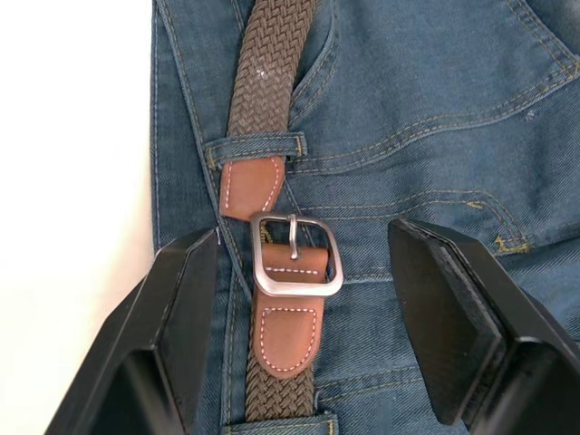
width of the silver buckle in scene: 35 millimeters.
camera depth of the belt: 136 millimeters.
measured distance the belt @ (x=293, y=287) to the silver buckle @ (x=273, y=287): 8 millimeters.
